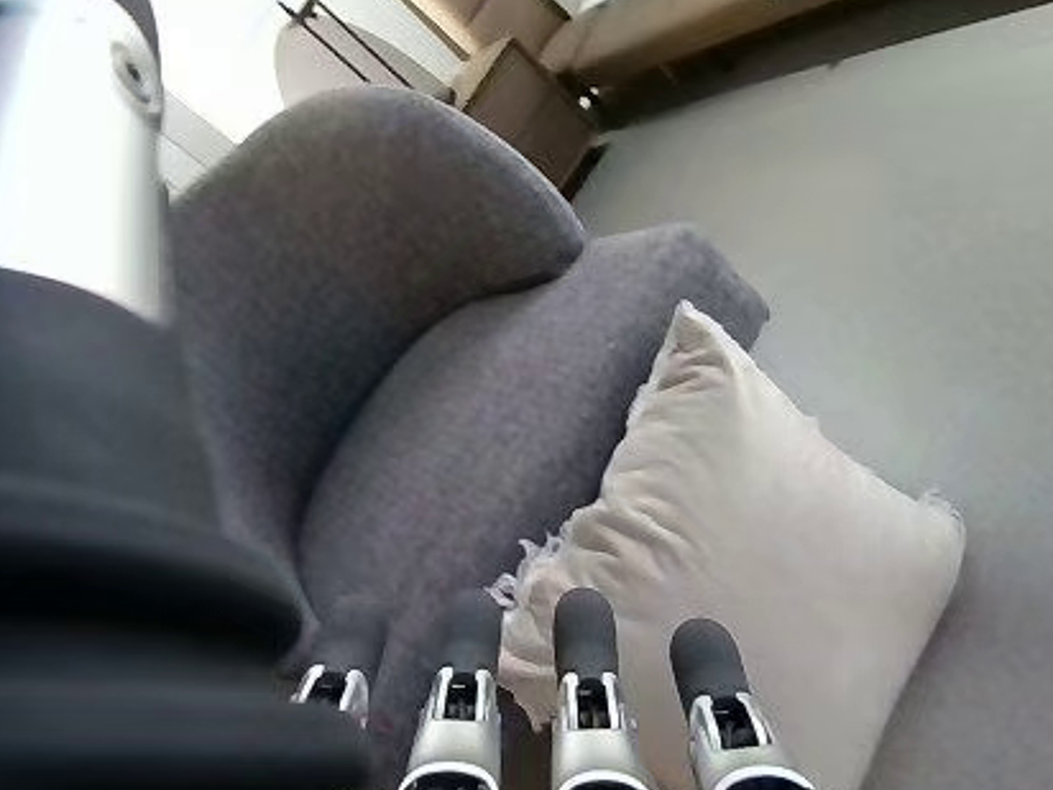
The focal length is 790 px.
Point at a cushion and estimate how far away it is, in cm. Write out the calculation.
Pixel: (729, 517)
Edge pixels: (595, 503), (895, 697)
Apparent size = √((895 − 595)² + (697 − 503)²) = 357 px
True size ≈ 33.5 cm
Depth = focal length × true size / apparent size = 790 × 33.5 / 357 = 74.1 cm
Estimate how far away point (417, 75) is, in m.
2.389
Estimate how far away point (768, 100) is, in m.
1.733
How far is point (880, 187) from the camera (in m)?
1.304
